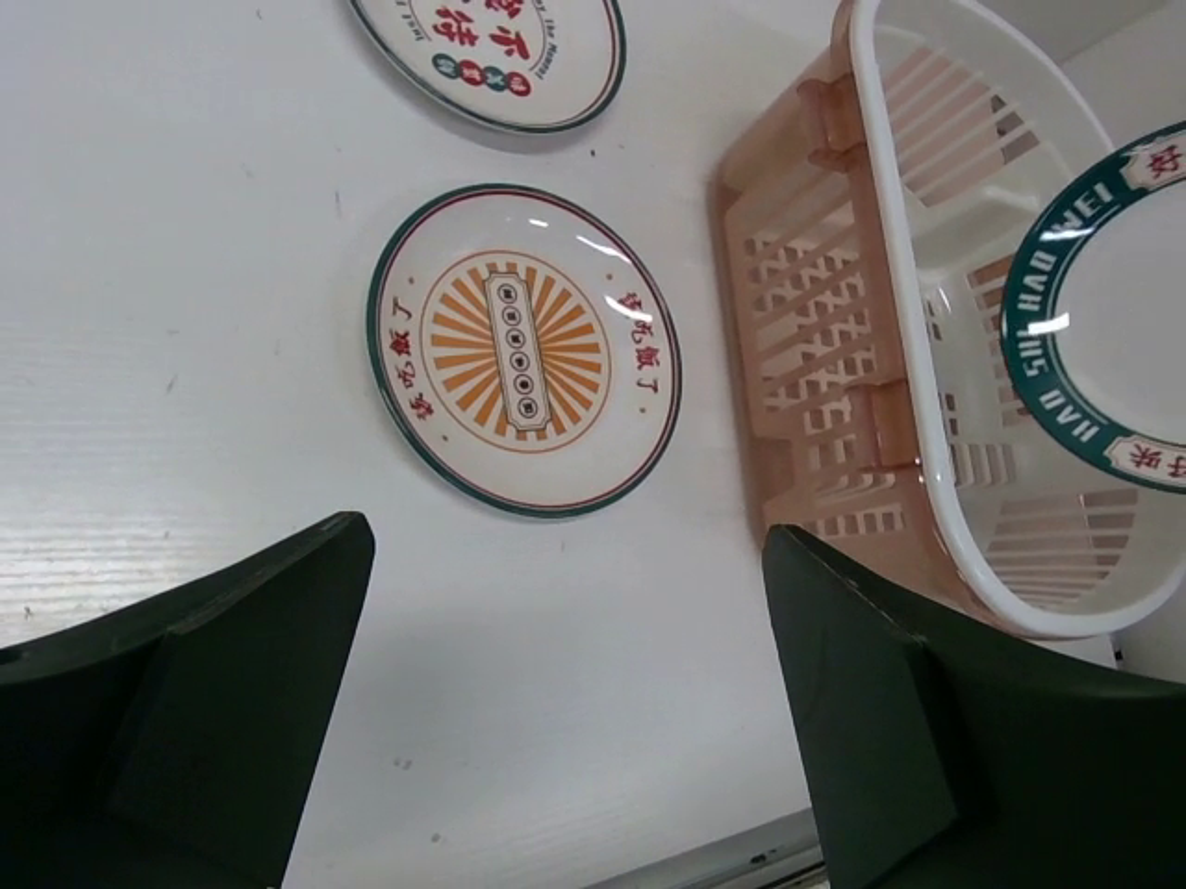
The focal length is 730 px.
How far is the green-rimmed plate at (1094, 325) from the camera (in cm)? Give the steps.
Actual span ~ 16.8 cm
Edges: (1093, 167), (1093, 465)
Span in pixels = 465 - 167 = 298 px
Depth = focal length * actual span / span in pixels = 730 * 16.8 / 298 = 41.2 cm
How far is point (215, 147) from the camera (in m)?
0.365
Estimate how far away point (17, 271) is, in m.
0.312
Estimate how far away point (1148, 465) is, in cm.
38.6
